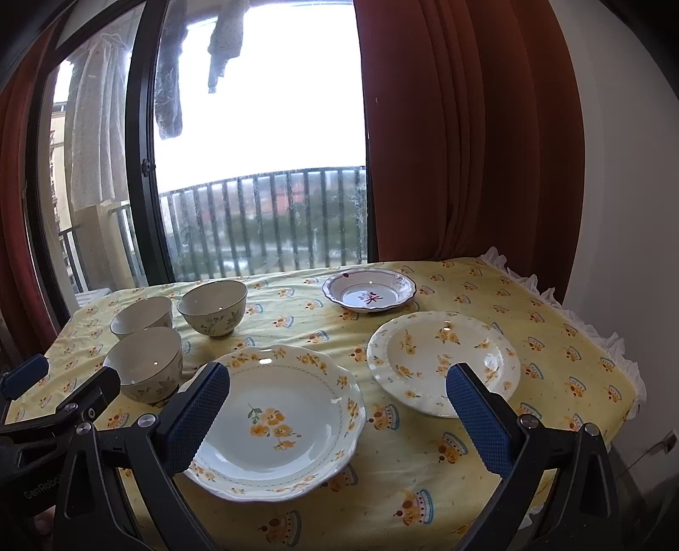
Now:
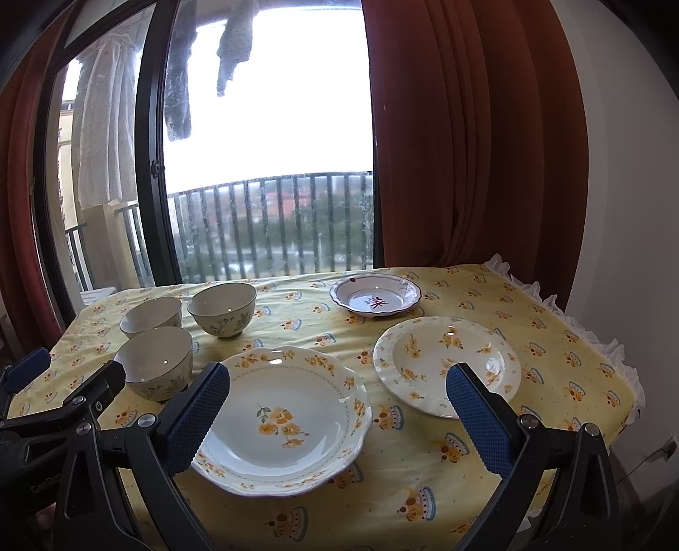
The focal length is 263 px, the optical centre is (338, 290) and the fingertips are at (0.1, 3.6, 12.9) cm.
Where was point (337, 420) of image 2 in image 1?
[328, 421]
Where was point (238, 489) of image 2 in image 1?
[229, 494]
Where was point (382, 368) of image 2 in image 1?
[377, 365]
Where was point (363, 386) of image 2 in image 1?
[356, 386]
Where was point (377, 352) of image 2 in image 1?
[371, 349]
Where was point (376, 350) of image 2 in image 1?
[370, 347]
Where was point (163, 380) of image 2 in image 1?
[152, 382]
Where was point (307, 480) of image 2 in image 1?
[299, 485]
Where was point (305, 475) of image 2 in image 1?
[297, 479]
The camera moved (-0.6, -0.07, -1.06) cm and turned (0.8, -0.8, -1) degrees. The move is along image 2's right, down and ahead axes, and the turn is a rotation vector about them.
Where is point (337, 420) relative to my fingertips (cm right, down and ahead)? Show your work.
Same point in image 1: (328, 421)
Lens distortion: small
With the camera's turn undone = (328, 421) rotated by (-0.8, 0.8, 1) degrees = (329, 425)
Parallax in x = 329 - 337 = -8 px, too small to triangulate
Depth by eye: about 25.5 cm
Right of the camera: about -0.1 cm
Down from the camera: about 13.7 cm
Offset = (right, down, depth) - fingertips = (-0.1, 13.7, 25.5) - (0.1, 3.6, 12.9) = (-0.2, 10.1, 12.6) cm
Between the fingers? no
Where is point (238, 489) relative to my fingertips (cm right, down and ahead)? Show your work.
Same point in image 1: (229, 494)
Lens distortion: too large to triangulate
Depth by eye: about 15.4 cm
Right of the camera: about -8.0 cm
Down from the camera: about 16.0 cm
Offset = (right, down, depth) - fingertips = (-8.0, 16.0, 15.4) - (0.1, 3.6, 12.9) = (-8.1, 12.4, 2.5) cm
Between the fingers? no
